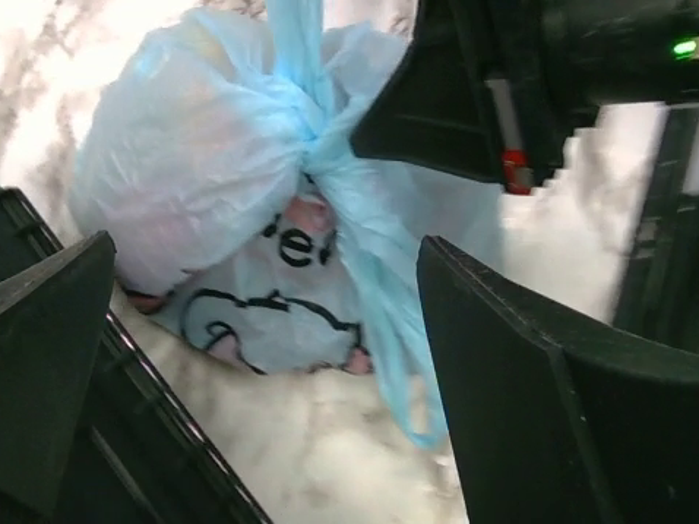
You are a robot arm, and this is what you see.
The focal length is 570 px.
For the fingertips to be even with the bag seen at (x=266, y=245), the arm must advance 0.092 meters.
